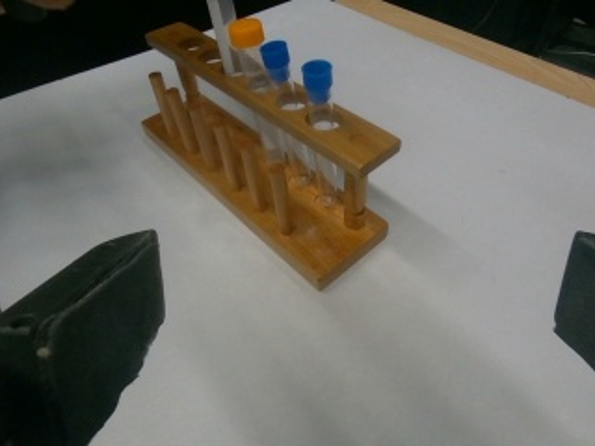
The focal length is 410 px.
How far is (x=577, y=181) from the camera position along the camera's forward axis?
0.314 meters

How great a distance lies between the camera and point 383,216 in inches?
11.90

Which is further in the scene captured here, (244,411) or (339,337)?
(339,337)

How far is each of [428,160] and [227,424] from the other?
253mm

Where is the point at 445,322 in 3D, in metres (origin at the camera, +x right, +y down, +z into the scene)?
(0.090, 0.061, 0.242)

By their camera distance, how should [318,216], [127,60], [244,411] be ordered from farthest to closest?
1. [127,60]
2. [318,216]
3. [244,411]

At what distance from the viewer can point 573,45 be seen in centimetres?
166.7

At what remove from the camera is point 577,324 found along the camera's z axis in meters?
0.078

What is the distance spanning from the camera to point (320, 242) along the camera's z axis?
0.270 m

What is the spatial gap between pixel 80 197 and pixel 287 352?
21.9 centimetres

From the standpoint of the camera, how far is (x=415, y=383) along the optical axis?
0.219 metres

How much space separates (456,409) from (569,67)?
1823mm

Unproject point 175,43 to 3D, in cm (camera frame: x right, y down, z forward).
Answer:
(-9.5, -14.1, 32.1)

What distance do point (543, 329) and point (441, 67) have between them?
31.5 centimetres

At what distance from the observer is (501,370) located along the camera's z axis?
0.722 ft

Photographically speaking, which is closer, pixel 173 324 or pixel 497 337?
pixel 497 337

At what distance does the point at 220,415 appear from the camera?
0.706 feet
